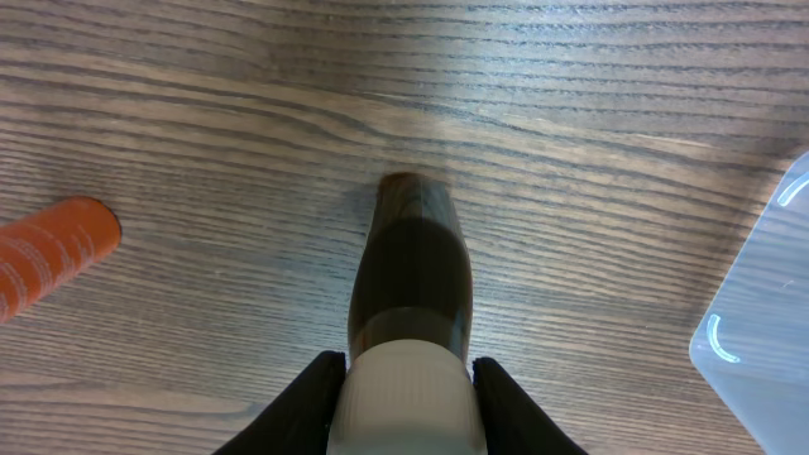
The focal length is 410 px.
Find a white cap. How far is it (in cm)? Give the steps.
Pixel: (406, 412)
Endpoints: (340, 397), (474, 397)
Apparent span = 474 - 340 = 134 px
True span: about 2.5 cm
Distance = focal length * true span / apparent span = 410 * 2.5 / 134 = 7.6 cm
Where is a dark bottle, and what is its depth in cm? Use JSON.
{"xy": [411, 298], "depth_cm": 9.8}
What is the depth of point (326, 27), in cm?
14.4
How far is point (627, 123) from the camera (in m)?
0.155
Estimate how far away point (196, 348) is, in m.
0.201
